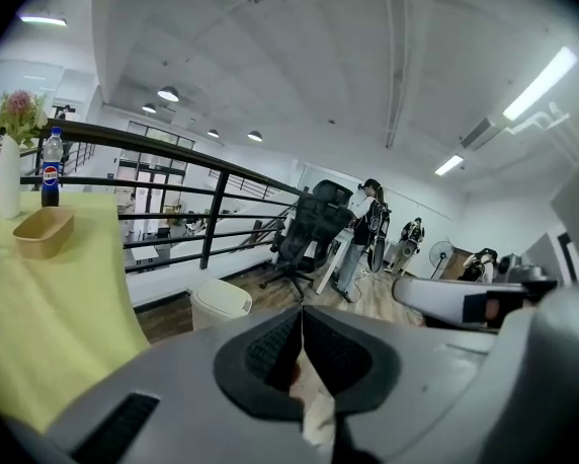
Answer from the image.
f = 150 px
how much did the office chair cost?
i can't tell what the chair cost from a photo.
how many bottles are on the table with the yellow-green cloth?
there's one bottle on it.
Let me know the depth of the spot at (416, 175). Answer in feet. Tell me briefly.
11.5 feet from the camera.
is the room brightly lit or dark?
brightly lit by ceiling lights
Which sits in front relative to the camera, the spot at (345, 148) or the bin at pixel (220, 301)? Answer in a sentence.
The bin at pixel (220, 301) is closest.
